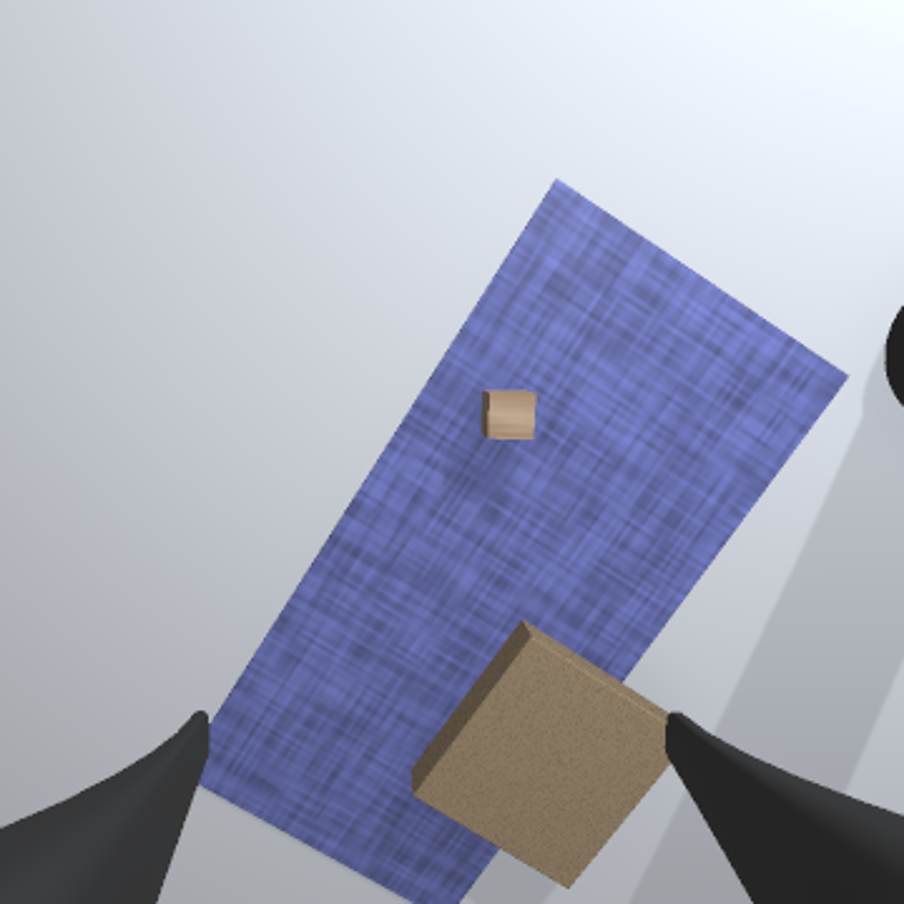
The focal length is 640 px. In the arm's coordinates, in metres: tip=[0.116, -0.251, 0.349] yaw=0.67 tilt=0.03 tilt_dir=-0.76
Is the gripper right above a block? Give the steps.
Block: pixel (508, 415)
Where the gripper would land: (395, 465)
Error right in the picture ~ 0.060 m
Error up in the picture ~ 0.031 m
Picture right, in the arm's axes = (cos(yaw), sin(yaw)) = (cos(0.67), sin(0.67)) = (0.784, 0.621)
Picture up, in the arm's axes = (-sin(yaw), cos(yaw)) = (-0.621, 0.784)
Move = error right * picture right + error up * picture up = 0.060 * (0.784, 0.621) + 0.031 * (-0.621, 0.784) = (0.028, 0.062) m
Target = tip + move = (0.116, -0.251) + (0.028, 0.062) = (0.144, -0.189) m
Length of the move = sqrt(0.028**2 + 0.062**2) = 0.068 m
Lined up (within 0.02 m)? 0.068 >= 0.02, so no
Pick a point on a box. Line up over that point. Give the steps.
Box: pixel (543, 757)
Where the gripper would land: (395, 465)
Error right in the picture ~ 0.087 m
Error up in the picture ~ -0.171 m
Picture right, in the arm's axes = (cos(yaw), sin(yaw)) = (cos(0.67), sin(0.67)) = (0.784, 0.621)
Picture up, in the arm's axes = (-sin(yaw), cos(yaw)) = (-0.621, 0.784)
Move = error right * picture right + error up * picture up = 0.087 * (0.784, 0.621) + (-0.171) * (-0.621, 0.784) = (0.174, -0.080) m
Target = tip + move = (0.116, -0.251) + (0.174, -0.080) = (0.290, -0.331) m
Length of the move = sqrt(0.174**2 + (-0.080)**2) = 0.192 m
Lined up before the move (within 0.02 m)? 0.192 >= 0.02, so no
